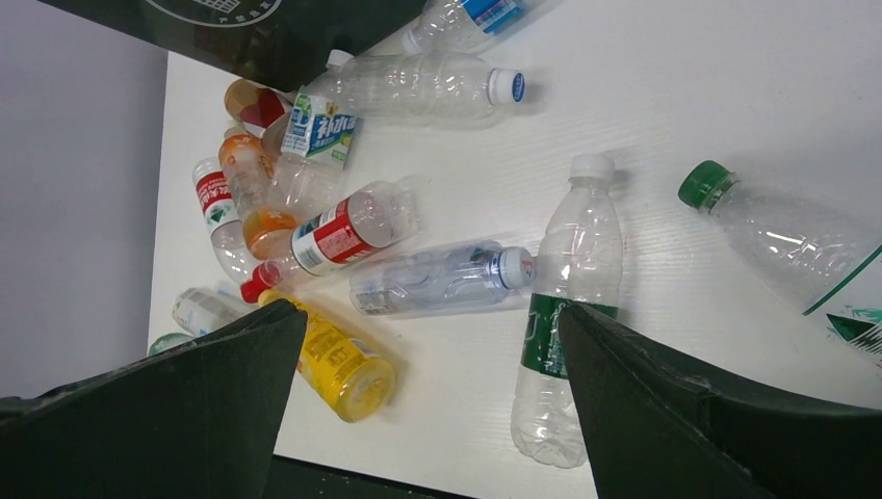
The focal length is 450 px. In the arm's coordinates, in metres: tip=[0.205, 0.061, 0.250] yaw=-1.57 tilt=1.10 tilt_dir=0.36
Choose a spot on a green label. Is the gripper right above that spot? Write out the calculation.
Green label: pixel (543, 350)
Spot straight below the gripper: (614, 301)
Error right in the picture ≈ -0.034 m
Error up in the picture ≈ -0.035 m
Picture right, in the arm's axes = (cos(yaw), sin(yaw)) = (cos(-1.57), sin(-1.57)) = (0.001, -1.000)
Picture up, in the arm's axes = (-sin(yaw), cos(yaw)) = (1.000, 0.001)
Move = error right × picture right + error up × picture up = -0.034 × (0.001, -1.000) + (-0.035) × (1.000, 0.001) = (-0.035, 0.034) m
Target = tip + move = (0.205, 0.061) + (-0.035, 0.034) = (0.170, 0.095) m
Length of the move = √((-0.035)² + 0.034²) = 0.049 m
Lined up (within 0.02 m)? 0.049 ≥ 0.02, so no
